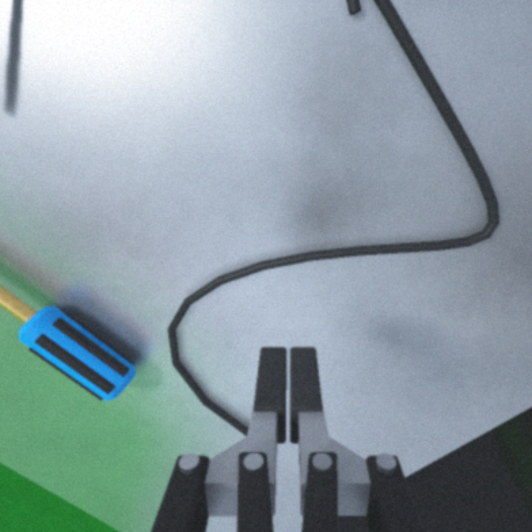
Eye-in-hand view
TCP line-up move for the surface at (498, 110): right: 8.6 centimeters, up: 8.5 centimeters
horizontal and vertical end effector correction for the surface at (87, 10): left: 8.1 centimeters, up: 12.2 centimeters
L/R offset from the gripper to the screwdriver at (41, 327): left: 13.1 centimeters
fingertip-to-surface at (192, 312) distance: 9.3 centimeters
forward end effector travel left to the screwdriver at (41, 327): 6.1 centimeters
remaining stroke from the jaw tips to the surface at (498, 110): 5.2 centimeters
